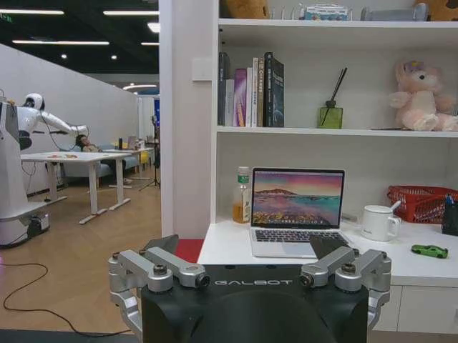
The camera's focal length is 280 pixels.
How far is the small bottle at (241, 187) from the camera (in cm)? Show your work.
Real span ≈ 19.5 cm
Endpoints: (241, 166), (241, 223)
Apparent span = 223 − 166 = 57 px
Depth = focal length × real span / apparent span = 280 × 19.5 / 57 = 95.8 cm
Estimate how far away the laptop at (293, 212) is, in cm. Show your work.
Real span ≈ 28.2 cm
Endpoints: (251, 212), (339, 214)
Apparent span = √((339 − 251)² + (214 − 212)²) = 88 px
Depth = focal length × real span / apparent span = 280 × 28.2 / 88 = 89.7 cm
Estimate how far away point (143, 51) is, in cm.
519.4
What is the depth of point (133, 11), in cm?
555.5
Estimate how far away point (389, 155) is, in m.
1.144
